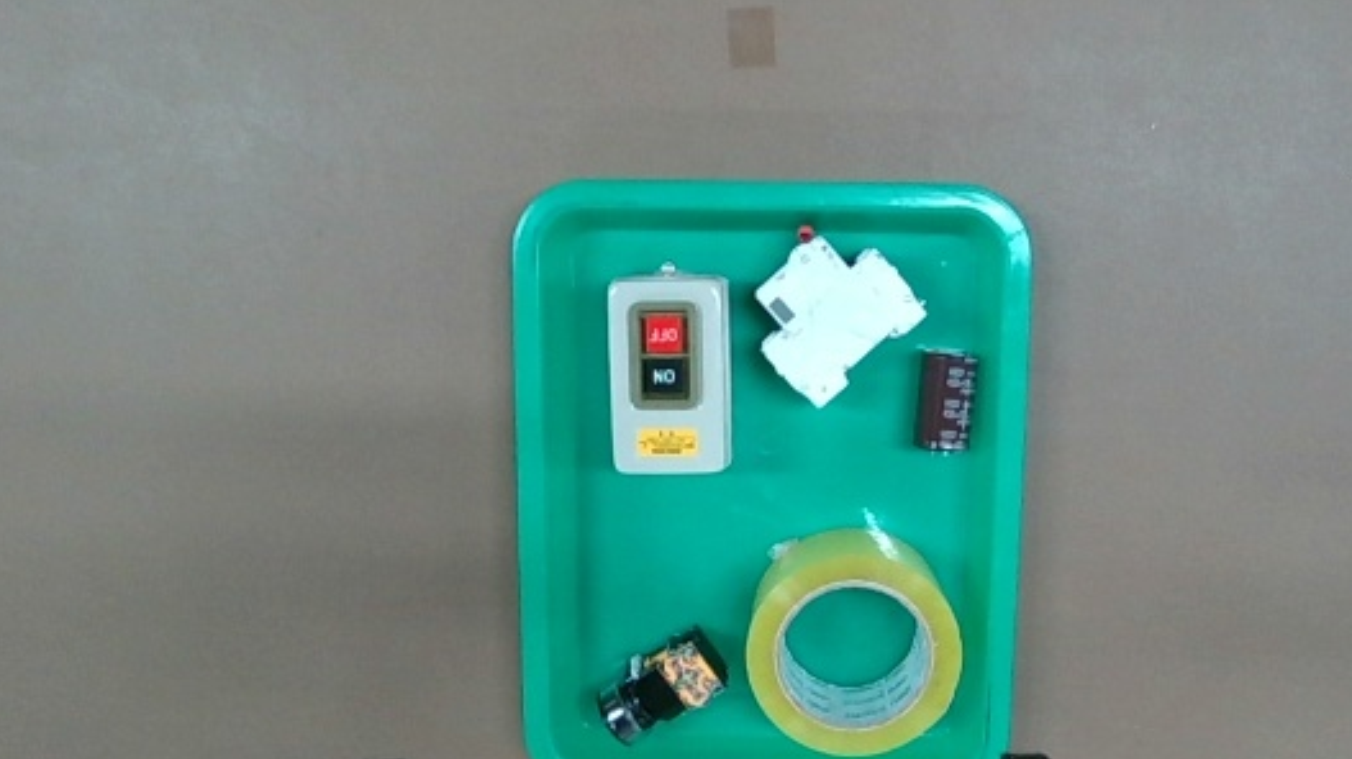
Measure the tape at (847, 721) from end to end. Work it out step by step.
Actual size ≈ 11.7 cm
Endpoints: (854, 529), (854, 755)
Size in pixels = 755 − 529 = 226 px
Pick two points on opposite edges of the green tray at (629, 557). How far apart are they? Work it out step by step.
Actual size ≈ 26.2 cm
Endpoints: (518, 486), (1021, 494)
Size in pixels = √((1021 − 518)² + (494 − 486)²) = 503 px
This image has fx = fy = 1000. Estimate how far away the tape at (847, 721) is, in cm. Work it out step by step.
Depth = focal length × actual size / size in pixels = 1000 × 11.7 / 226 = 51.8 cm
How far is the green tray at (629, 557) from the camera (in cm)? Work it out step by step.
Depth = focal length × actual size / size in pixels = 1000 × 26.2 / 503 = 52.1 cm
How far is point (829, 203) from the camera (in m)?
0.503
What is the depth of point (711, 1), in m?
0.510
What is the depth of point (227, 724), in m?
0.571
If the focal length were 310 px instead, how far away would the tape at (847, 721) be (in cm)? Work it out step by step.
Depth = focal length × actual size / size in pixels = 310 × 11.7 / 226 = 16.0 cm
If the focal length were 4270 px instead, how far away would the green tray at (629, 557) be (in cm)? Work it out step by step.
Depth = focal length × actual size / size in pixels = 4270 × 26.2 / 503 = 222.4 cm
